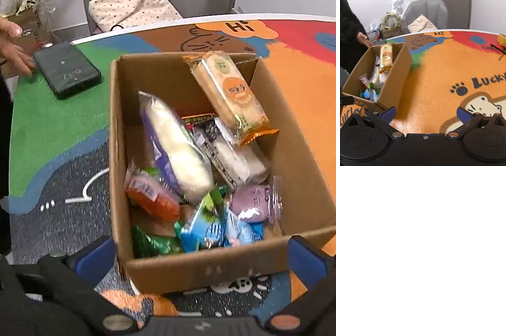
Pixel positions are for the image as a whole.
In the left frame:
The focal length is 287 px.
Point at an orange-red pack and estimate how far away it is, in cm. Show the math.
Location: (151, 197)
Opposite edges: (143, 209), (160, 184)
Apparent size = sqrt((160 - 143)^2 + (209 - 184)^2) = 30 px
Real size: about 2.6 cm
Distance = focal length * real size / apparent size = 287 * 2.6 / 30 = 24.9 cm
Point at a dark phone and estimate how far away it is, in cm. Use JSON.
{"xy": [66, 70], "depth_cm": 38.5}
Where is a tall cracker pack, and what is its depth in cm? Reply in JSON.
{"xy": [230, 93], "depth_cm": 24.4}
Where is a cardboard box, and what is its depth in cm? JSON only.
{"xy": [228, 268], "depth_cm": 18.8}
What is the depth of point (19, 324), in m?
0.051
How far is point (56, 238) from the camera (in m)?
0.255
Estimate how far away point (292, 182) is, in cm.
24.8
